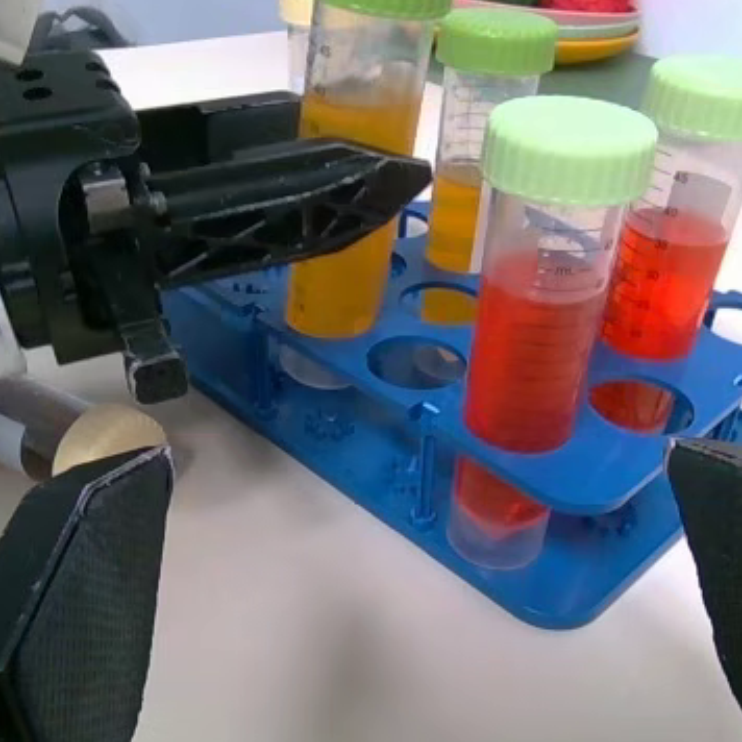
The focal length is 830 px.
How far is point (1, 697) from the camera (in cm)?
6.2
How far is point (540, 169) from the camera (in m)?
0.154
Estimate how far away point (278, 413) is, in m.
0.267
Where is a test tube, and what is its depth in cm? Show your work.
Position in the image: (718, 107)
Edge pixels: (645, 357), (730, 59)
Apparent span = √((730 − 645)² + (357 − 59)²) = 310 px
True span ≈ 7.6 cm
Distance = focal length × true span / apparent span = 830 × 7.6 / 310 = 20.3 cm
